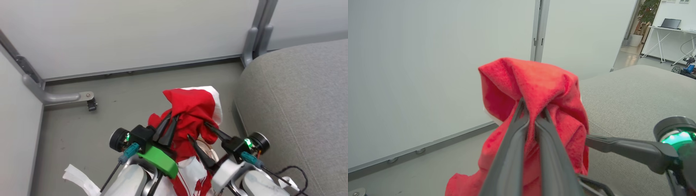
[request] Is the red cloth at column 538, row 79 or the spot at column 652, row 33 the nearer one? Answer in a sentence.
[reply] From the camera's viewpoint, the closer of the red cloth at column 538, row 79 and the spot at column 652, row 33 is the red cloth at column 538, row 79.
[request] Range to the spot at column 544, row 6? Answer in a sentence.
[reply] The spot at column 544, row 6 appears at a camera distance of 643 mm.
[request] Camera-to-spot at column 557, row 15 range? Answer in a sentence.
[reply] The distance from the camera to the spot at column 557, row 15 is 703 mm.
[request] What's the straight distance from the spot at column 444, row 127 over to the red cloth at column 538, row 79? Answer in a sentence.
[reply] The direct distance between the spot at column 444, row 127 and the red cloth at column 538, row 79 works out to 654 mm.
